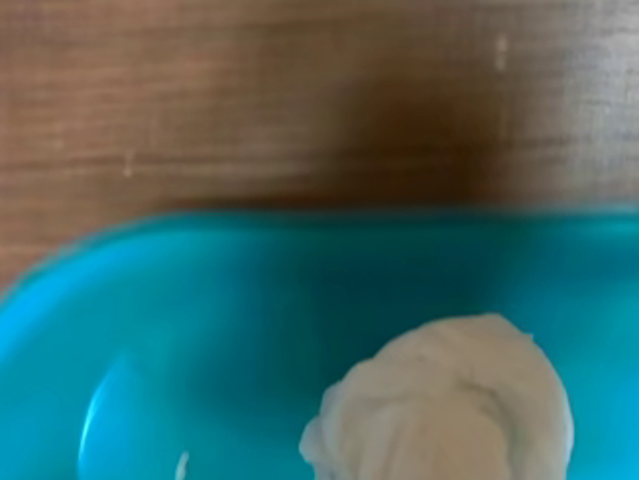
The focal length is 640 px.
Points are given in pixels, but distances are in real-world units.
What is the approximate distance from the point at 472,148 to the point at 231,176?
0.038 metres

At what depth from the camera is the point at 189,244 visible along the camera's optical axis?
3.87 inches

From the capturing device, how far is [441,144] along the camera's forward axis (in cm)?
9.5

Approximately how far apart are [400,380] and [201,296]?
3.6 centimetres

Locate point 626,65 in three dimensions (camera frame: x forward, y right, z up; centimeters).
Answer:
(8.7, 4.4, 2.5)

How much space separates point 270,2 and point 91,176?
40 millimetres

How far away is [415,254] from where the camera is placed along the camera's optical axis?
9.5 centimetres

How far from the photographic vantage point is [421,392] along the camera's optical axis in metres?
0.086

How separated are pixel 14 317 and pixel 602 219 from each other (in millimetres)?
89

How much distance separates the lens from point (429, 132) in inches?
3.76

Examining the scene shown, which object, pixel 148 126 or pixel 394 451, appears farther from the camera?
pixel 148 126

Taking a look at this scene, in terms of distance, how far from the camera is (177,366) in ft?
0.364

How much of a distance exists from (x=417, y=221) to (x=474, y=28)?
0.029 metres

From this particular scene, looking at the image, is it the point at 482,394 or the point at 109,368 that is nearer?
the point at 482,394

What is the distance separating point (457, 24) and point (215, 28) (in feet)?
0.119

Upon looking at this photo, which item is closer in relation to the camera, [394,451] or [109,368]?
[394,451]

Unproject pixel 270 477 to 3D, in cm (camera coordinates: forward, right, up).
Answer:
(11.0, -0.8, -4.0)

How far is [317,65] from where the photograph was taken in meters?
0.099

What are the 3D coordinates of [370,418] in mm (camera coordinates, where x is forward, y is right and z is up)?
(88, 7, -25)

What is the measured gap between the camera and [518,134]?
92 mm

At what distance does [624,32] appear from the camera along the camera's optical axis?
0.086 metres
